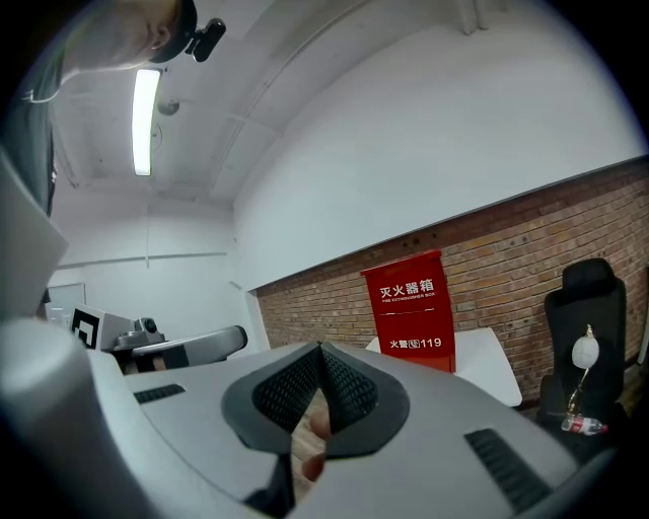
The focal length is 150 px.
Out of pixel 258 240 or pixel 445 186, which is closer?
pixel 445 186

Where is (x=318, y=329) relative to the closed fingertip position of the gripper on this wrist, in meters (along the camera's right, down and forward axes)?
(-0.049, 0.670, 1.426)

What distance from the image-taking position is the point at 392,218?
2.826ft

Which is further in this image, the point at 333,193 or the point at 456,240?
the point at 333,193

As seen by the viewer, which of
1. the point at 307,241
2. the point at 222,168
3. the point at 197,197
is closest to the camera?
the point at 307,241

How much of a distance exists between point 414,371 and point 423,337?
0.630 metres

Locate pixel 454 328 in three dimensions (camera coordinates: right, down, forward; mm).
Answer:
(832, 432, 755)

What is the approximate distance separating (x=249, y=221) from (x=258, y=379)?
2360mm

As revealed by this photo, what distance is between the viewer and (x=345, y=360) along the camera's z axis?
9.0cm

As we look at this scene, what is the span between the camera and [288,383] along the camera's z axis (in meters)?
0.079

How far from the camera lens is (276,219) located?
1.636 m

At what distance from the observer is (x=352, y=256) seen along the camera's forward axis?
121.6 cm

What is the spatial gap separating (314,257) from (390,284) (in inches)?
30.86

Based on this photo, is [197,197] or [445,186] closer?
[445,186]

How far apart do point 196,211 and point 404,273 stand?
9.899 ft

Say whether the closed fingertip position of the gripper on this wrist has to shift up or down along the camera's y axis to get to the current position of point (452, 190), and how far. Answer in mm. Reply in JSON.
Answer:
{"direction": "up", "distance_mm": 429}

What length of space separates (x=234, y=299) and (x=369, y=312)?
2.091 meters

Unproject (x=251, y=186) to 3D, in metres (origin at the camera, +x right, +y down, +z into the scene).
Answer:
(-1.068, -1.116, 2.016)

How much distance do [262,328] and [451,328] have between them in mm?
2568

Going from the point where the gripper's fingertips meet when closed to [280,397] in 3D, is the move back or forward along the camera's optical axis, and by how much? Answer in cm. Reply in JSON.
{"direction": "back", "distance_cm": 3.6}

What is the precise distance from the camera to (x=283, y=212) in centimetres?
154.7

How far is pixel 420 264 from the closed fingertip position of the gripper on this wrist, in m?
0.569

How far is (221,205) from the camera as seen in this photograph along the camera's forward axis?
7.884 feet

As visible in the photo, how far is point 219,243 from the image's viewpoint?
2.259 metres

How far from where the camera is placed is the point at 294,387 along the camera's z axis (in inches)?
3.21

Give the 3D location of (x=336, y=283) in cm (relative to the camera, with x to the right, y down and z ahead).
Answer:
(10.5, 19.6, 134.1)

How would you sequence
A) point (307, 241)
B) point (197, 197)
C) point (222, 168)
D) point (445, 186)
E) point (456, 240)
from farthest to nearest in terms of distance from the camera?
point (197, 197), point (222, 168), point (307, 241), point (456, 240), point (445, 186)
